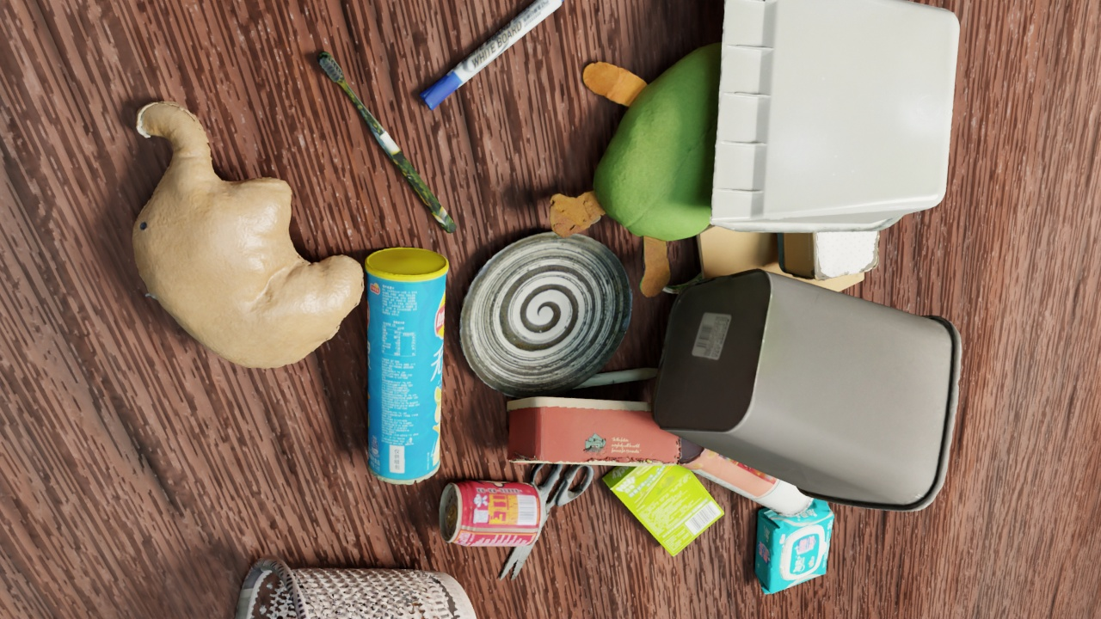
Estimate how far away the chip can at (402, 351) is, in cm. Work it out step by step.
Opposite edges: (406, 247), (406, 483)
Real size across the view ≈ 21.5 cm
Size in pixels = 483 − 247 = 236 px
Focal length ≈ 790 px
Depth = focal length × real size ÷ size in pixels = 790 × 21.5 ÷ 236 = 72.0 cm
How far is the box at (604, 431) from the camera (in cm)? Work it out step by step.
Opposite edges: (508, 433), (679, 439)
Real size across the view ≈ 17.5 cm
Size in pixels = √((679 − 508)² + (439 − 433)²) = 171 px
Depth = focal length × real size ÷ size in pixels = 790 × 17.5 ÷ 171 = 80.8 cm
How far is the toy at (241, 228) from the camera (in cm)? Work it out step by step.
Opposite edges: (136, 115), (347, 316)
Real size across the view ≈ 22.9 cm
Size in pixels = √((347 − 136)² + (316 − 115)²) = 291 px
Depth = focal length × real size ÷ size in pixels = 790 × 22.9 ÷ 291 = 62.2 cm
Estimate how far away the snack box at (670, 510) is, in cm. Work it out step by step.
Opposite edges: (614, 467), (687, 546)
Real size across the view ≈ 12.7 cm
Size in pixels = √((687 − 614)² + (546 − 467)²) = 108 px
Depth = focal length × real size ÷ size in pixels = 790 × 12.7 ÷ 108 = 92.9 cm
